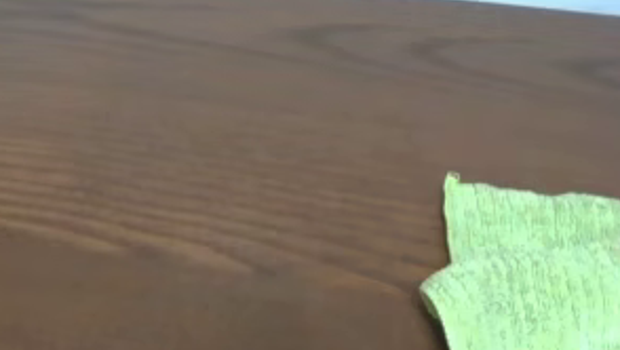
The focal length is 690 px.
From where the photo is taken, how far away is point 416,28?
1.785 ft

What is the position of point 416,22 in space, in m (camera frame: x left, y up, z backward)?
(-0.079, 0.117, -0.554)

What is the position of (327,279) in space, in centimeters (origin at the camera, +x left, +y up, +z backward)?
(-0.7, -4.9, -32.3)

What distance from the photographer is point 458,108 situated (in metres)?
0.458

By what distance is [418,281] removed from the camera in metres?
0.331

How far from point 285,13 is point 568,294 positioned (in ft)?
1.026

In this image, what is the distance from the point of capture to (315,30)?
20.63 inches

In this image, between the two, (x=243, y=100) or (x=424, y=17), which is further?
(x=424, y=17)

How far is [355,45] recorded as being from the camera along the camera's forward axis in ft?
1.680

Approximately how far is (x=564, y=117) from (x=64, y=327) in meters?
0.339

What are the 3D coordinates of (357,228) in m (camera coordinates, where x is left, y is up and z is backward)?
(-0.023, -0.028, -0.354)

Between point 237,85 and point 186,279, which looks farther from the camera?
point 237,85

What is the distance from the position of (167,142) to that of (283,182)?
7.3 centimetres

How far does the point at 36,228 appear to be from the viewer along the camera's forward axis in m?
0.323

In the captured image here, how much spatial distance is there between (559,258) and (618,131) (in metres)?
0.152

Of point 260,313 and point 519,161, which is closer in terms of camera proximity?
point 260,313

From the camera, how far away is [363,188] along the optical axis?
0.380m

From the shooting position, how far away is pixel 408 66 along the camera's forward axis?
0.497m

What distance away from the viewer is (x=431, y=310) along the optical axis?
1.033 feet

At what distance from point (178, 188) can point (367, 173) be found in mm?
106

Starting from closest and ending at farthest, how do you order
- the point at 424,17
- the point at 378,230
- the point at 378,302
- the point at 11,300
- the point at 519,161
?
the point at 11,300 < the point at 378,302 < the point at 378,230 < the point at 519,161 < the point at 424,17

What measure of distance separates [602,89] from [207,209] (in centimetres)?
29.9

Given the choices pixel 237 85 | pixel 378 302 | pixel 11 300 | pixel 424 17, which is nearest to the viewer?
pixel 11 300
